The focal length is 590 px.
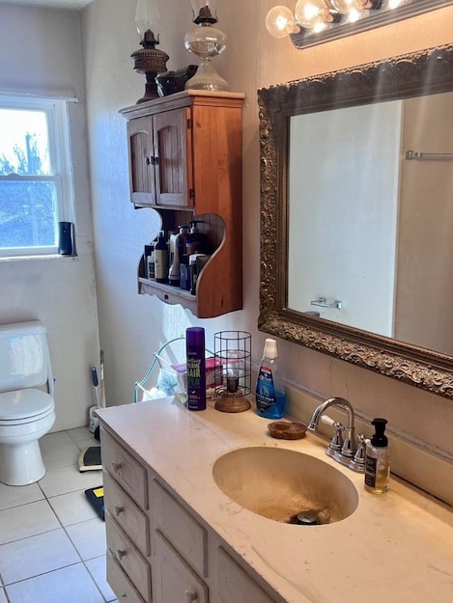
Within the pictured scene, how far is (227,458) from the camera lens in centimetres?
163

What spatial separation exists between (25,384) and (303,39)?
8.24 feet

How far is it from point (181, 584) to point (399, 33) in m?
1.48

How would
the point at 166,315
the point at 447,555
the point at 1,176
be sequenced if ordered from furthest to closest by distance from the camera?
the point at 1,176, the point at 166,315, the point at 447,555

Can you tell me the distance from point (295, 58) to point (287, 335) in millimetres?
820

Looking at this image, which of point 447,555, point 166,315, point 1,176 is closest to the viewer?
point 447,555

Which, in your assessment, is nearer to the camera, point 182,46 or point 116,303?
point 182,46

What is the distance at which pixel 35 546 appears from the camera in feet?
8.49

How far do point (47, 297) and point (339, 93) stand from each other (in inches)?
99.0

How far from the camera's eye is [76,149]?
354cm

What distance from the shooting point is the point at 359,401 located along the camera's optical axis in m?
1.62

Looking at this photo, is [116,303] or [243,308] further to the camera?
[116,303]

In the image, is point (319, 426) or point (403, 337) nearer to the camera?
point (403, 337)

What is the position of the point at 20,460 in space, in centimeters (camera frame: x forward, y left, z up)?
(312, 109, -84)

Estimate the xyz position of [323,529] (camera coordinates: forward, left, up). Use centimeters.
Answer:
(126, -21, -50)

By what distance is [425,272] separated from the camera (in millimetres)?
1378

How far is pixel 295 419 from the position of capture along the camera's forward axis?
1874mm

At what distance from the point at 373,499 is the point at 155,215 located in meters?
1.77

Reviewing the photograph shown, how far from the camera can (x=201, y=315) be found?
202 cm

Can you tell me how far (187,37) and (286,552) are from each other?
162 cm

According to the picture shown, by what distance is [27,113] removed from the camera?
3458 millimetres

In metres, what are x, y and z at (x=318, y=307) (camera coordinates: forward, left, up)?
(1.74, -0.27, -0.02)

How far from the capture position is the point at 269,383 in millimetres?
1878
